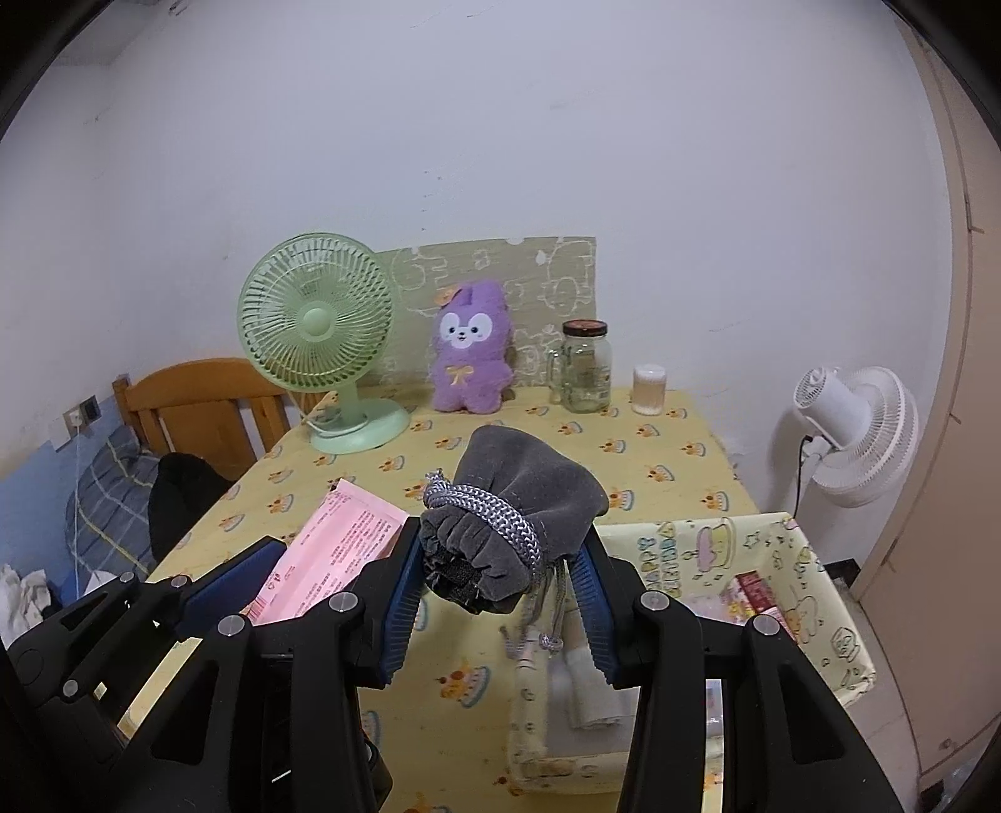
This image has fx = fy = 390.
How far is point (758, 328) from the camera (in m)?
0.608
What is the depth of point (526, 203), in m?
0.574
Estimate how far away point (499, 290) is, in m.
0.627
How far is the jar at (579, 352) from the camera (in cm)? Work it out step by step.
Real size: about 14.9 cm
Edge pixels: (579, 319), (579, 413)
Size in the image = 413 - 319 = 94 px
Depth = focal length * real size / size in the image = 390 * 14.9 / 94 = 61.8 cm
